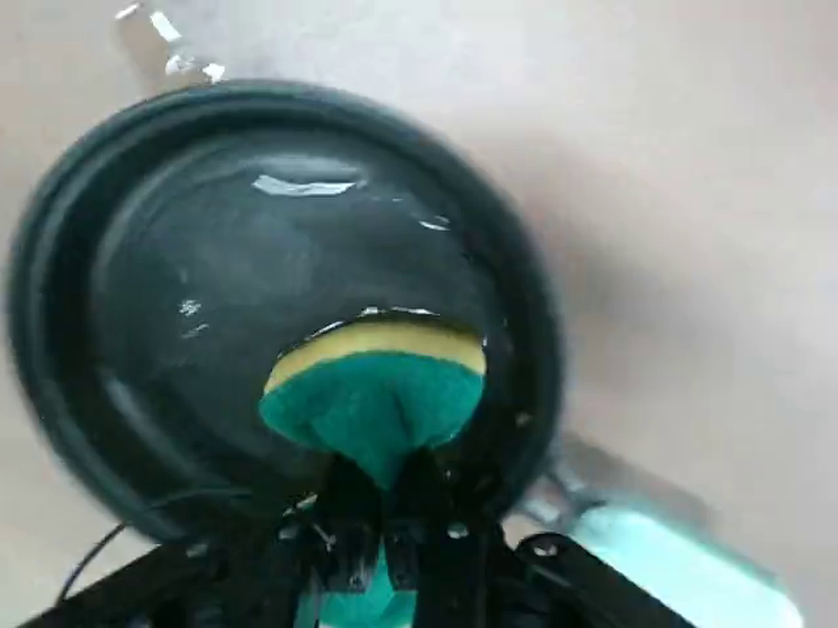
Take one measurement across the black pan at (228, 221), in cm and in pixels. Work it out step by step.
True span ≈ 16.0 cm
Edge pixels: (9, 323), (546, 286)
Apparent span = sqrt((546 - 9)^2 + (323 - 286)^2) = 538 px
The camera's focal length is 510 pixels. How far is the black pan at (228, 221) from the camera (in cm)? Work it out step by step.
Distance from the camera = focal length * true span / apparent span = 510 * 16.0 / 538 = 15.2 cm
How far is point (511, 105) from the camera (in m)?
0.145
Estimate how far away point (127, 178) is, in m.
0.145
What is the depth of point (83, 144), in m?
0.128
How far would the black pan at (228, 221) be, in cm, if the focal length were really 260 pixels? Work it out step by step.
Distance from the camera = focal length * true span / apparent span = 260 * 16.0 / 538 = 7.7 cm
